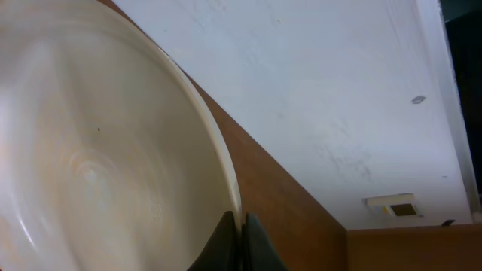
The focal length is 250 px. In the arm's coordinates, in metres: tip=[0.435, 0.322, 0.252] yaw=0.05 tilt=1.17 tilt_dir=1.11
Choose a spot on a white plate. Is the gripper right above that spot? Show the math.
White plate: pixel (98, 165)
Spot straight below the gripper: (197, 229)
Gap right in the image ≈ -0.038 m
Gap up in the image ≈ 0.027 m
Image right, in the arm's axes = (cos(yaw), sin(yaw)) = (cos(0.05), sin(0.05)) = (0.999, 0.050)
Image up, in the arm's axes = (-sin(yaw), cos(yaw)) = (-0.050, 0.999)
Move = gap right × image right + gap up × image up = -0.038 × (0.999, 0.050) + 0.027 × (-0.050, 0.999) = (-0.039, 0.025) m
Target = tip + move = (0.435, 0.322) + (-0.039, 0.025) = (0.396, 0.347) m
Length of the move = √((-0.039)² + 0.025²) = 0.046 m
Lined up (within 0.02 m)? 0.046 ≥ 0.02, so no
